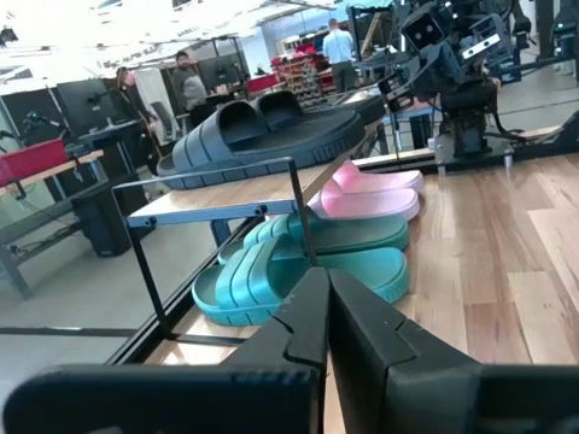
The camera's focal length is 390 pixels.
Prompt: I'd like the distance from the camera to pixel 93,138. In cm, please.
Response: 391.1 centimeters

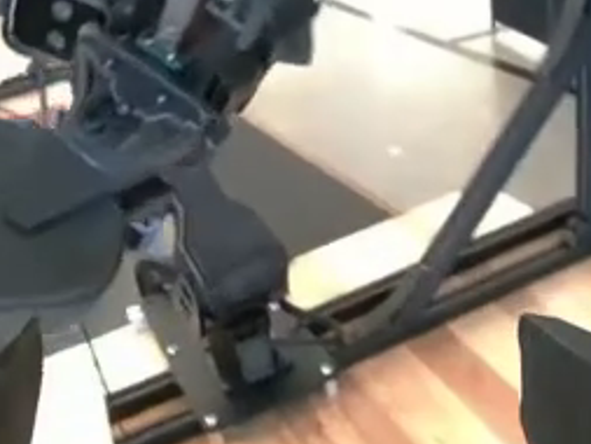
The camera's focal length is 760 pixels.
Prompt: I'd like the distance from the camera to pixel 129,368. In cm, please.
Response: 70.4 centimeters

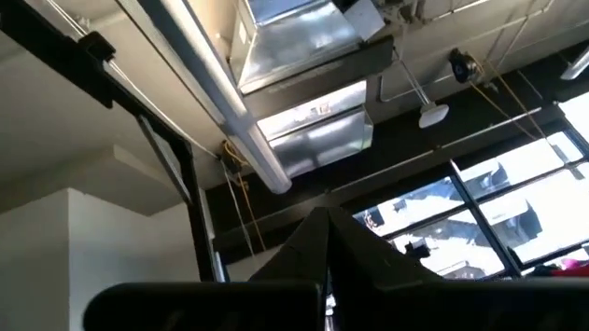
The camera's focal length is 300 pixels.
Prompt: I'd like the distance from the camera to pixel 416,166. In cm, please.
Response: 391.0 centimeters

